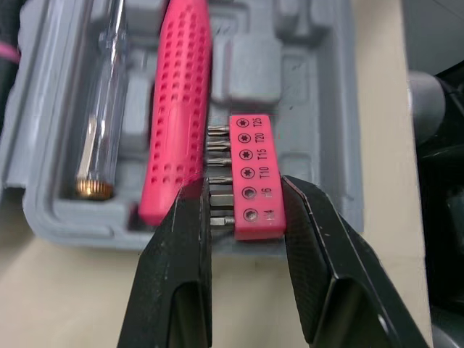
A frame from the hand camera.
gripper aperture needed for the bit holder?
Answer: 1.5 cm
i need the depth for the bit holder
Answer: 9.8 cm
